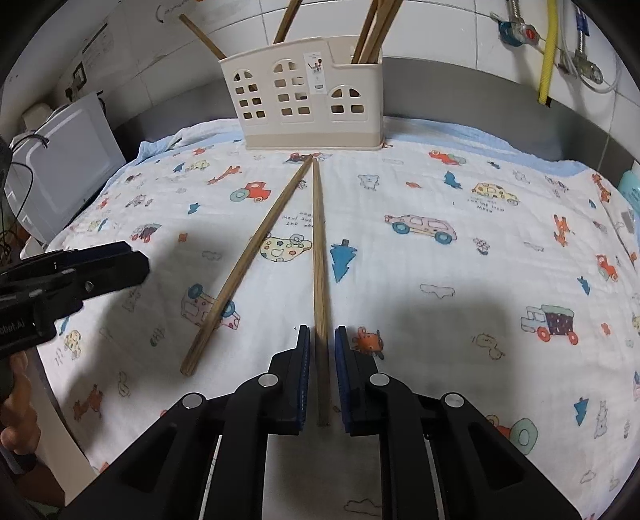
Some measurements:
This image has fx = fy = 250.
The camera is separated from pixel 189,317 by 14.9 cm.
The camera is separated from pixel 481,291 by 13.2 cm.
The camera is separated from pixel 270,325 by 13.8 cm.
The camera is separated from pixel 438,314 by 12.8 cm.
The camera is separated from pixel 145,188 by 30.6 cm.
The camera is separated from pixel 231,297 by 15.4 cm.
